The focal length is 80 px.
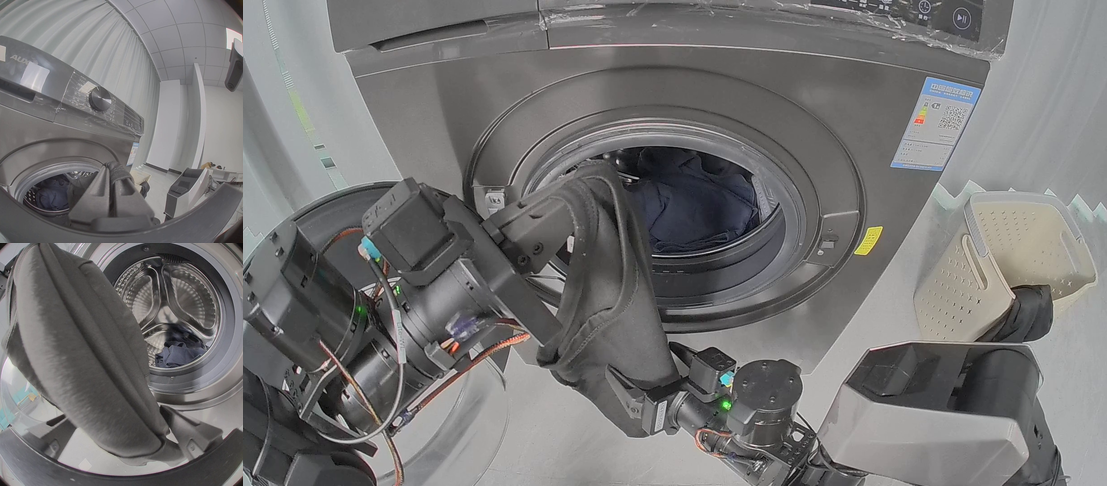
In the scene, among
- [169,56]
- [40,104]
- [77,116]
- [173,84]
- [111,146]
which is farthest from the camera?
[173,84]

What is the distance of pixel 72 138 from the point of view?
5.96 inches

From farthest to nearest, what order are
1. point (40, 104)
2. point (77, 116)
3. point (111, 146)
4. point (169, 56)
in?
point (169, 56), point (111, 146), point (77, 116), point (40, 104)

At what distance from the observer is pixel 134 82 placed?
134.1cm

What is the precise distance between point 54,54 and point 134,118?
74.9 cm

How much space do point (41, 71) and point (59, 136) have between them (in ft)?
0.41

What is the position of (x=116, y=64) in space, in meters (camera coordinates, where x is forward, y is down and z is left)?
(0.965, -0.774, 0.042)

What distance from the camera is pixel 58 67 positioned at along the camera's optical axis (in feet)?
0.36

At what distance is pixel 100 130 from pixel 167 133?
2464 millimetres

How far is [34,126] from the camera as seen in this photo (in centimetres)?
9.1

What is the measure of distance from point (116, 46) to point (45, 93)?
1.34 metres

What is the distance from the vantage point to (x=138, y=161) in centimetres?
190.5

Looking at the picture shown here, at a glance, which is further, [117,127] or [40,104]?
[117,127]

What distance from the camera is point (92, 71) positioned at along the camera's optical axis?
699mm

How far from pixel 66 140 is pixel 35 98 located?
10.3 centimetres

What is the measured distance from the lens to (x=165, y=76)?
2.43 metres

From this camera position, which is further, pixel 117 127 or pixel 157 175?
pixel 157 175

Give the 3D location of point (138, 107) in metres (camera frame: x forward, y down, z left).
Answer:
(1.507, -0.257, -0.316)

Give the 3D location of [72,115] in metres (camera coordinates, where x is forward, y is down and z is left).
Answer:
(0.145, -0.013, 0.096)

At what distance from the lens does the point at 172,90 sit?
2.41m

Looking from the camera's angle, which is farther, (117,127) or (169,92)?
(169,92)

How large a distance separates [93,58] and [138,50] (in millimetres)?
1355

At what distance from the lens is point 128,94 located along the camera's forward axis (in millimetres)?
1228
